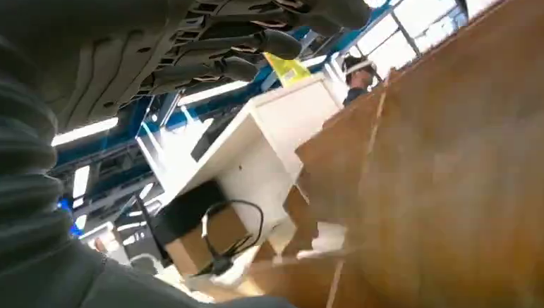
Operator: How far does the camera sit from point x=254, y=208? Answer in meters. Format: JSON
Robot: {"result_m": 0.939}
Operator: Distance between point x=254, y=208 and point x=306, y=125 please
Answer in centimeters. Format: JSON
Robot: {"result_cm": 46.9}
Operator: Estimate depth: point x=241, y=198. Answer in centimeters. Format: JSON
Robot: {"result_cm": 95.7}
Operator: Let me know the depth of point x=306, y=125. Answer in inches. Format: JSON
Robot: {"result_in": 21.2}
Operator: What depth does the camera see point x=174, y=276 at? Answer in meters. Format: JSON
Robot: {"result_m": 0.472}
